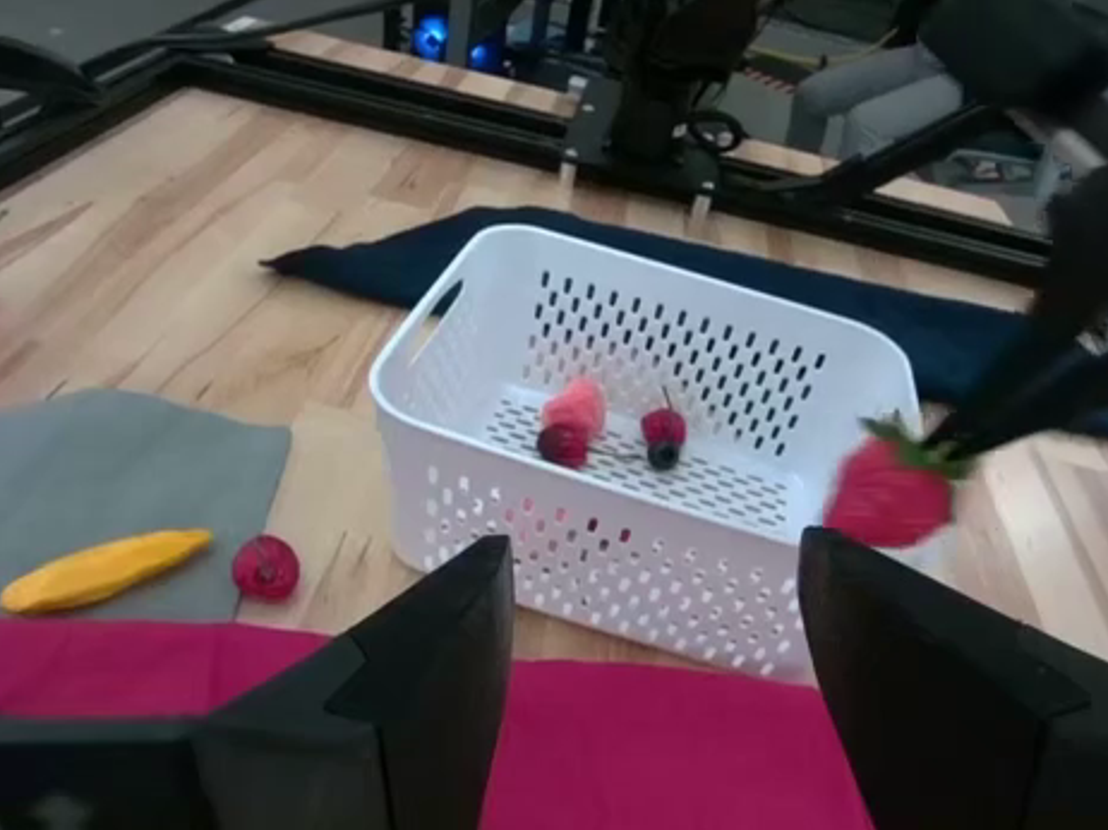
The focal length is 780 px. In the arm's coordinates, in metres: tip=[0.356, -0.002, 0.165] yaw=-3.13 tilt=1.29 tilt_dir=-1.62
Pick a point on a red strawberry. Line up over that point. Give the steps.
Red strawberry: at (267, 564)
Spot straight below the gripper: below the image
Gap right in the image ≈ -0.096 m
Gap up in the image ≈ 0.117 m
Image right, in the arm's axes = (cos(yaw), sin(yaw)) = (cos(-3.13), sin(-3.13)) = (-1.000, -0.012)
Image up, in the arm's axes = (-sin(yaw), cos(yaw)) = (0.012, -1.000)
Move = gap right · image right + gap up · image up = -0.096 · (-1.000, -0.012) + 0.117 · (0.012, -1.000) = (0.097, -0.116) m
Goal = tip + move = (0.356, -0.002) + (0.097, -0.116) = (0.453, -0.118) m
Length of the move = √(0.097² + (-0.116)²) = 0.151 m
Already lined up (within 0.02 m)? 0.151 ≥ 0.02, so no
